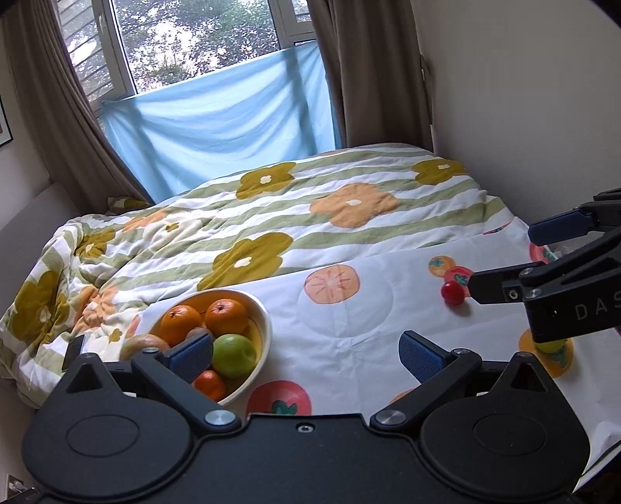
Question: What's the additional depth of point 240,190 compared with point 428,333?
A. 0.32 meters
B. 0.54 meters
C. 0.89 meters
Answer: C.

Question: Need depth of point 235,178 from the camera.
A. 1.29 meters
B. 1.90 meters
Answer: A.

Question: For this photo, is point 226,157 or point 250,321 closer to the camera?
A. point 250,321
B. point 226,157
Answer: A.

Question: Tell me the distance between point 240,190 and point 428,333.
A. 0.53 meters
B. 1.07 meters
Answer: B.

